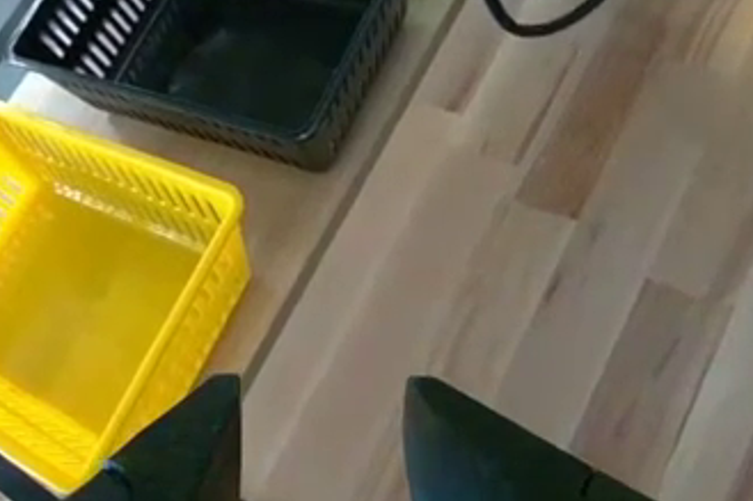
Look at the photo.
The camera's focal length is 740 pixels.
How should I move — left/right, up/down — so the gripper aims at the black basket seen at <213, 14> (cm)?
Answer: left: 4.0, then up: 5.5
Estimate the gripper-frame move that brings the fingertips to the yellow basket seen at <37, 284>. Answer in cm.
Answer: left: 11.9, then down: 6.4, then forward: 22.9
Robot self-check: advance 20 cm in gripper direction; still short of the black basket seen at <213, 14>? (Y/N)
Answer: Y.
